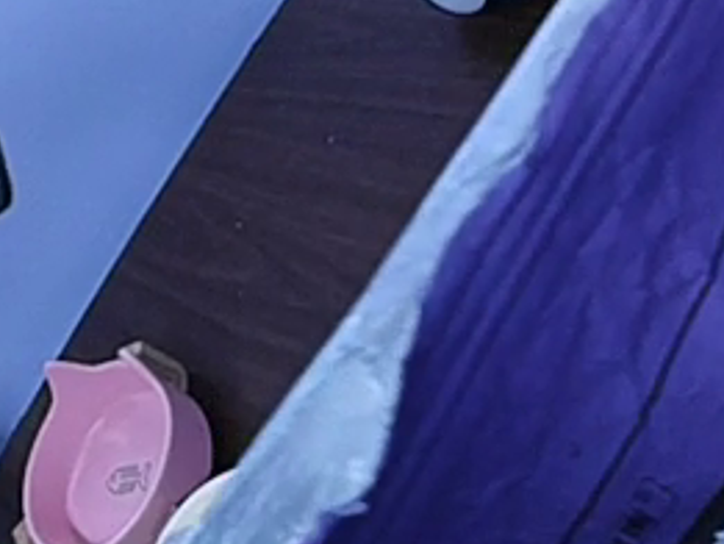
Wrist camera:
depth order the point at (x=62, y=131) vs the point at (x=312, y=326) - farther - the point at (x=62, y=131)
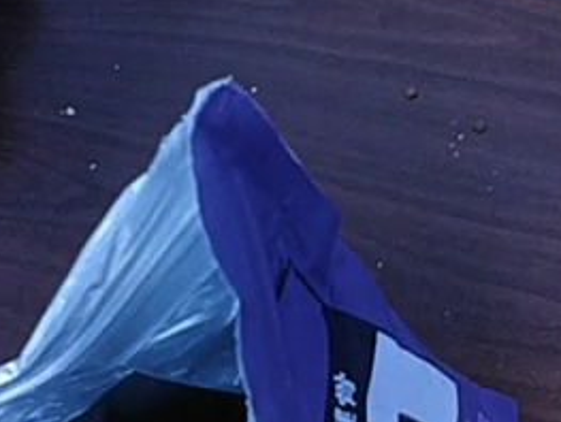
depth order the point at (x=534, y=175) vs the point at (x=143, y=45) - farther - the point at (x=143, y=45)
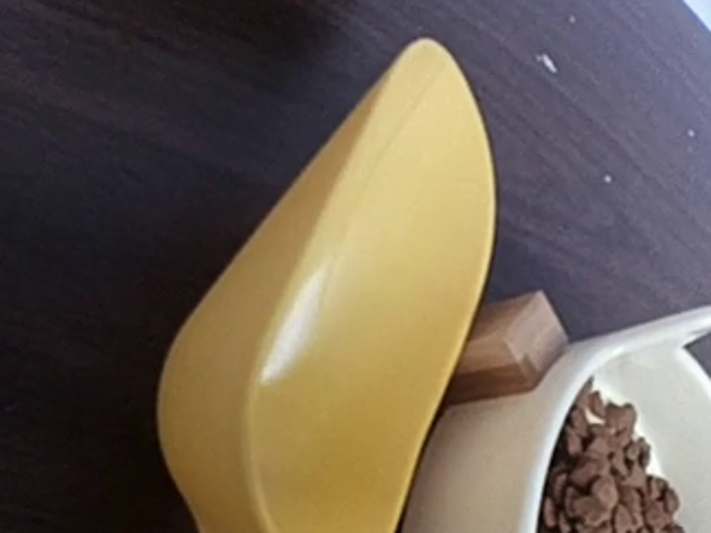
depth order the point at (x=587, y=110) vs the point at (x=222, y=224) - farther - the point at (x=587, y=110)
